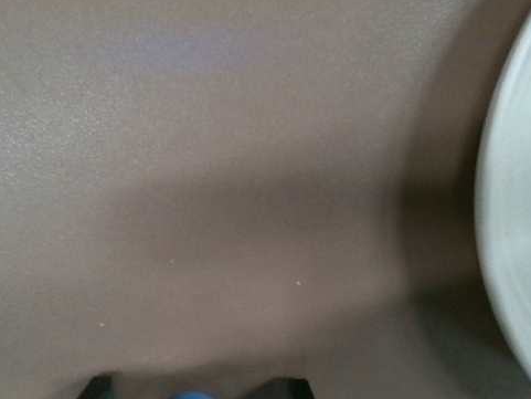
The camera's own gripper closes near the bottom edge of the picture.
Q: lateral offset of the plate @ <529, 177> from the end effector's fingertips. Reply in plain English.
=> 0.107 m right, roughly.
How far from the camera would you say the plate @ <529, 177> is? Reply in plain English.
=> The depth is 0.137 m.
